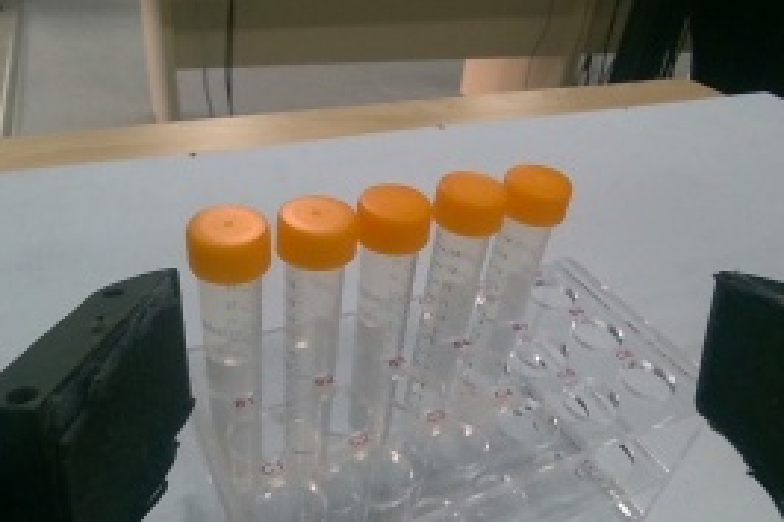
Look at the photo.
**From where this photo was taken, how far away is the orange screw cap at (393, 207), in inches? Round it. Tell me briefly.**
Around 7 inches.

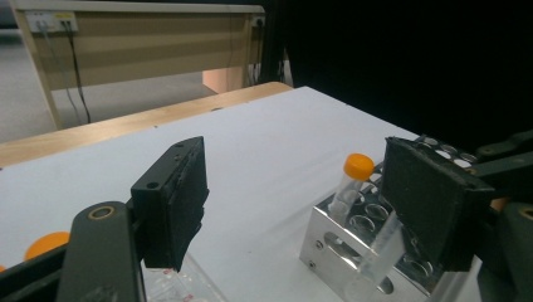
**From where this photo was taken, how far away is the orange cap at (357, 165), in inches? Round it. Tell me briefly.**
Around 8 inches.

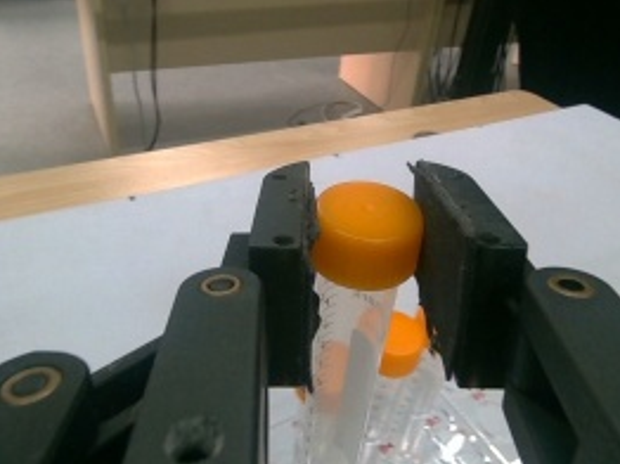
**From where this photo was taken, how far away is the orange cap at (367, 247), in inches? Round it. Tell me briefly.**
Around 4 inches.

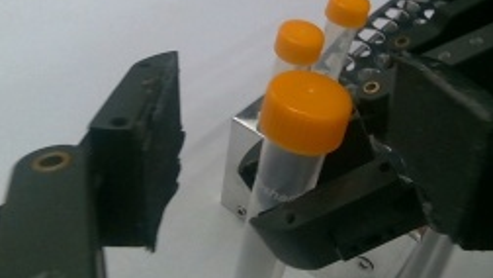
**From where this photo was taken, how far away is the orange cap at (308, 102), in inches? Round it. Tell me briefly.**
Around 4 inches.

